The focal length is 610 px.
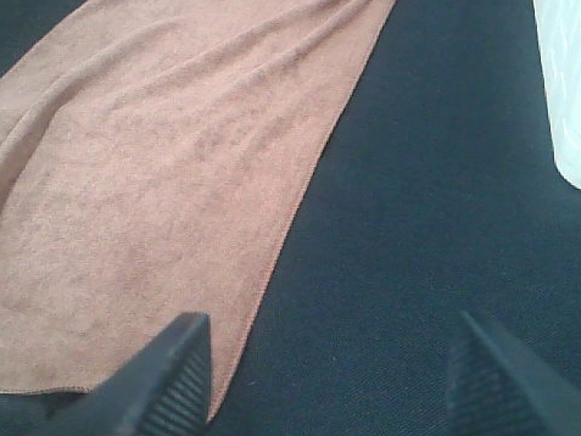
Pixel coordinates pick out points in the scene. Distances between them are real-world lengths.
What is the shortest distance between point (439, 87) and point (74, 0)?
39.2 centimetres

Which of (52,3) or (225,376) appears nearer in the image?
(225,376)

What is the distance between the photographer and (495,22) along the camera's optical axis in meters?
0.611

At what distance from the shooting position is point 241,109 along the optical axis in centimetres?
53.9

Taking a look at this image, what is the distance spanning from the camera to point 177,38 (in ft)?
1.987

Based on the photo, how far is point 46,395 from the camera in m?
0.387

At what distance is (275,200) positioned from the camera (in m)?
0.478

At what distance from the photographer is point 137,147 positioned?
51.6 centimetres

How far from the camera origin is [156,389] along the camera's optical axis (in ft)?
0.291

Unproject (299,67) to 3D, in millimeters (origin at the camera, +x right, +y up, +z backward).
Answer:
(8, 143, -574)

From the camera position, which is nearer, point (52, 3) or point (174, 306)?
point (174, 306)

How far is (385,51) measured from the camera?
1.937 ft

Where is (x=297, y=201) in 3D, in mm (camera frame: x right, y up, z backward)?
(6, 13, -477)

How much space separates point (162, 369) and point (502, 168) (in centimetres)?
44.6

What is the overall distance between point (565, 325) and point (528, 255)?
0.059 m

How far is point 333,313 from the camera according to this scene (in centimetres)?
41.5

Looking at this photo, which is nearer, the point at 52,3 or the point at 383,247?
the point at 383,247

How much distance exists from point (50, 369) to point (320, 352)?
16.8 cm

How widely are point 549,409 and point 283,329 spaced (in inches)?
13.17

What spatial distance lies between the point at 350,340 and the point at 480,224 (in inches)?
5.51

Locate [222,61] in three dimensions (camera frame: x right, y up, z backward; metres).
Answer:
(-0.064, 0.148, -0.579)
